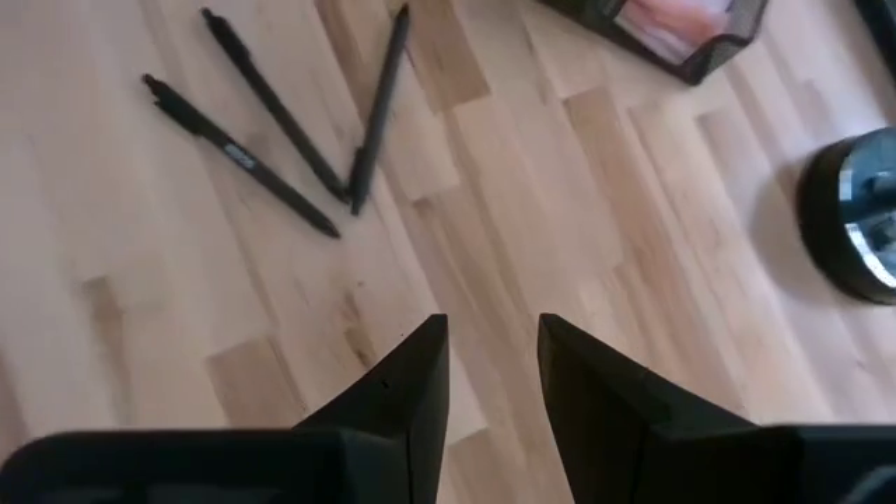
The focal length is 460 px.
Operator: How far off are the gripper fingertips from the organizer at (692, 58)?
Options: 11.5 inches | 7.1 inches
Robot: 11.5 inches
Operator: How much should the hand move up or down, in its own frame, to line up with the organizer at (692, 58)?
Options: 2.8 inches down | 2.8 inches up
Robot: 2.8 inches up
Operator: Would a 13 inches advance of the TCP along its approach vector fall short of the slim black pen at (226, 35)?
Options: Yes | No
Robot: No
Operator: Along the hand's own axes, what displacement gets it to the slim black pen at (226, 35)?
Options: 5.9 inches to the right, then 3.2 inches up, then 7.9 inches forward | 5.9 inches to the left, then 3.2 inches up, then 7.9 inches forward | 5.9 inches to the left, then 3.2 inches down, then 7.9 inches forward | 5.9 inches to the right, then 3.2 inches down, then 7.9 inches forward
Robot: 5.9 inches to the left, then 3.2 inches up, then 7.9 inches forward
